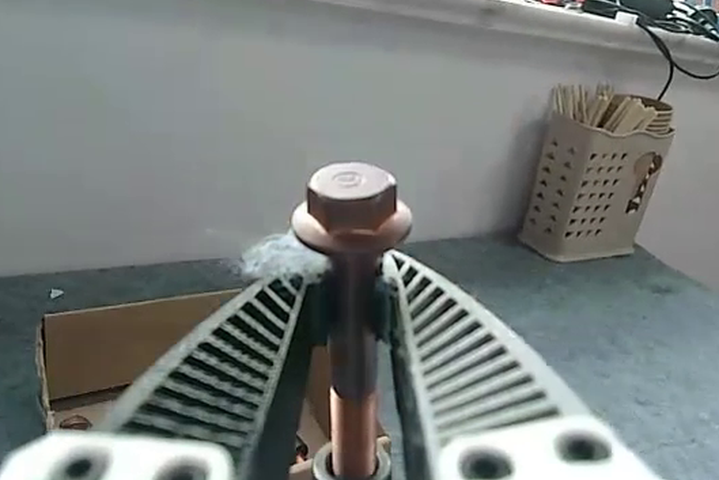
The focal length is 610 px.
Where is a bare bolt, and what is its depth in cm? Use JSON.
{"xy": [349, 196], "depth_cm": 11.0}
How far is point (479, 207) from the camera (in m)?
0.698
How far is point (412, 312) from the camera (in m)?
0.108
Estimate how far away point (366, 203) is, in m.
0.110
